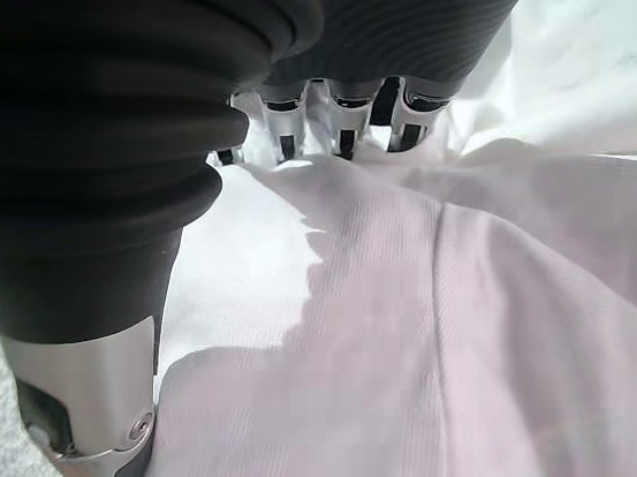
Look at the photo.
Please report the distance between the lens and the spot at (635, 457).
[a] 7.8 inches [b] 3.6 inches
b

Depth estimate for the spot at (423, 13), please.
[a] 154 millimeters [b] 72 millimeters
b

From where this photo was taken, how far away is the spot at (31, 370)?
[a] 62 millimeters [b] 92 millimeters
a

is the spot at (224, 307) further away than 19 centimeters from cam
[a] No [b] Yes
a

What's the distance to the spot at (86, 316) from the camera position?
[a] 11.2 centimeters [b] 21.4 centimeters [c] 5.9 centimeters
c

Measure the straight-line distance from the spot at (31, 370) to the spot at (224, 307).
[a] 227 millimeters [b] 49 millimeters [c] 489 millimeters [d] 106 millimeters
b

